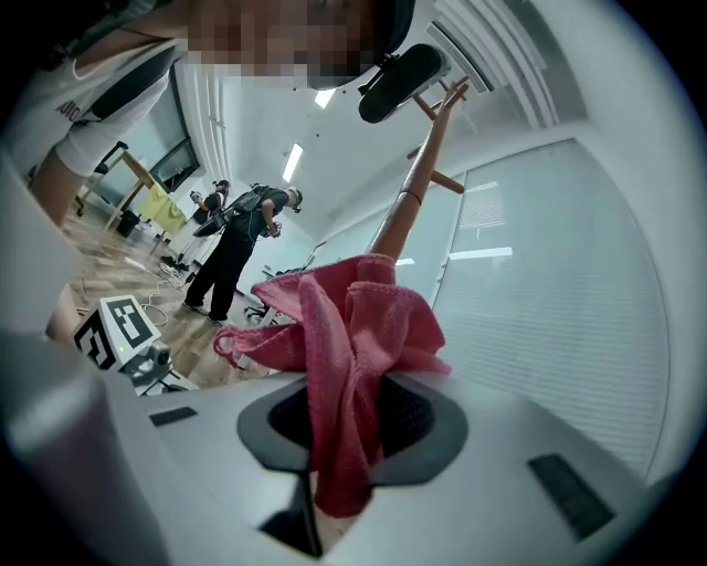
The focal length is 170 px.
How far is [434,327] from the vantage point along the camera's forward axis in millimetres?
96

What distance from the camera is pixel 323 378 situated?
70 mm

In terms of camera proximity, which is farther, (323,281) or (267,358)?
(323,281)

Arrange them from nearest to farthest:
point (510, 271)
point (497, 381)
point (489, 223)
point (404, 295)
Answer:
point (404, 295) < point (497, 381) < point (510, 271) < point (489, 223)

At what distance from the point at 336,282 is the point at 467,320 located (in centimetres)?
69.0

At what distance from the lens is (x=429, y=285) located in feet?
2.714

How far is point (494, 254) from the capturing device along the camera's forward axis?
0.613m

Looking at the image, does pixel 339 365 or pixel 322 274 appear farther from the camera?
pixel 322 274

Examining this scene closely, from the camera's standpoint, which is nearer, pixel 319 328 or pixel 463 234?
pixel 319 328

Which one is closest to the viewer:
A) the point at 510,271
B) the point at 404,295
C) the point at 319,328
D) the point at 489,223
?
the point at 319,328

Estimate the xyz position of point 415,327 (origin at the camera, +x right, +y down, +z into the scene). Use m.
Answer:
(0.037, 0.028, 0.097)

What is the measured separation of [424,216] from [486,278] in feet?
2.362

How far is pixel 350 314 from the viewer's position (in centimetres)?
9.7

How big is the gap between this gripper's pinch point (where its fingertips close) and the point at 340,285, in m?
0.051

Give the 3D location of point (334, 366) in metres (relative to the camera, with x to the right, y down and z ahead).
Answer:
(-0.010, 0.039, 0.072)

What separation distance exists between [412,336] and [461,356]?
24.67 inches

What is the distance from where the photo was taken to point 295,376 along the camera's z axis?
0.074 m

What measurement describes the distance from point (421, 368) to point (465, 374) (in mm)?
608

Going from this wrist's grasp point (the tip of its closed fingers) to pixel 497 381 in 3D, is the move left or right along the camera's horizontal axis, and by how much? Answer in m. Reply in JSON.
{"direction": "right", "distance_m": 0.472}

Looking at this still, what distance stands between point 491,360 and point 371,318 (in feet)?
2.072

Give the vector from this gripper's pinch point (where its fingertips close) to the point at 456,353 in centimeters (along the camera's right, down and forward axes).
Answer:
(39.9, 22.3, 45.4)

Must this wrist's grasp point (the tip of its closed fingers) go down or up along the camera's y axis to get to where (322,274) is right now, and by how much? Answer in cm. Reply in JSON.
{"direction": "up", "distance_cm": 5.8}

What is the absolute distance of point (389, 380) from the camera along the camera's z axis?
0.077m

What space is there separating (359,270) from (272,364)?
0.247 feet

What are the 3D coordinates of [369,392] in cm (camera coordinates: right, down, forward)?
(0.8, 5.9, 7.9)

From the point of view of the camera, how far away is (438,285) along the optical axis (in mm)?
779

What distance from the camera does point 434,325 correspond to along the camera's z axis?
0.096 metres
